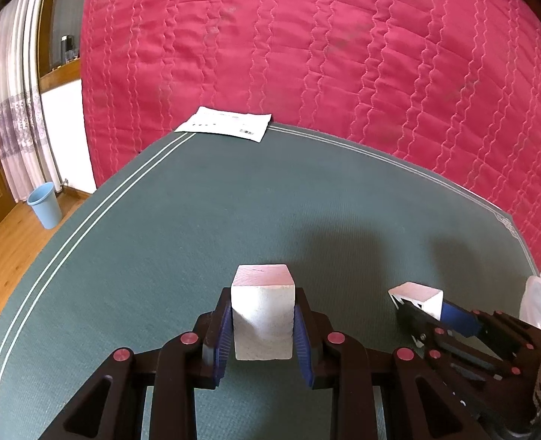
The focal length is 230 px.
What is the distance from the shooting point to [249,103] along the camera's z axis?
40.1cm

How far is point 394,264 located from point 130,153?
2.033ft

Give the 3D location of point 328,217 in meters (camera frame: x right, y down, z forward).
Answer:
(0.059, -0.003, 0.233)

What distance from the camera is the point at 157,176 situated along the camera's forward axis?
0.818 feet

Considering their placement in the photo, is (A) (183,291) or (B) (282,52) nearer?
(A) (183,291)

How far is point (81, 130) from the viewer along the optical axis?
51.6cm

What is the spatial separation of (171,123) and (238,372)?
0.49 meters

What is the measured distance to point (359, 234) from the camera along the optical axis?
220 millimetres

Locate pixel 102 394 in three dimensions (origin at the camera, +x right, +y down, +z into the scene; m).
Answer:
(-0.051, 0.052, 0.040)

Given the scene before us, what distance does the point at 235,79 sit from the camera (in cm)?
37.5

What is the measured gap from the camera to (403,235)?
0.752 feet

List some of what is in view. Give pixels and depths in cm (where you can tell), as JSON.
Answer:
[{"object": "white block", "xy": [264, 312], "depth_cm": 10.2}, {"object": "green mat", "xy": [189, 214], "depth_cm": 21.0}, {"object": "blue bin", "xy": [45, 204]}, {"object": "white paper sheet", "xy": [226, 124], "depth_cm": 36.4}, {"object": "red quilted bedspread", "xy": [339, 64], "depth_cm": 32.5}]

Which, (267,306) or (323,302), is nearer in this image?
(267,306)

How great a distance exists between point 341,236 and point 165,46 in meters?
0.49

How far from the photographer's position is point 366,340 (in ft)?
0.46

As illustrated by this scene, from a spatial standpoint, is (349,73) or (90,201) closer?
(90,201)

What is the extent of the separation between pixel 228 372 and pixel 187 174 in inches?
8.46

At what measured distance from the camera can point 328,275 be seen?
0.18 metres
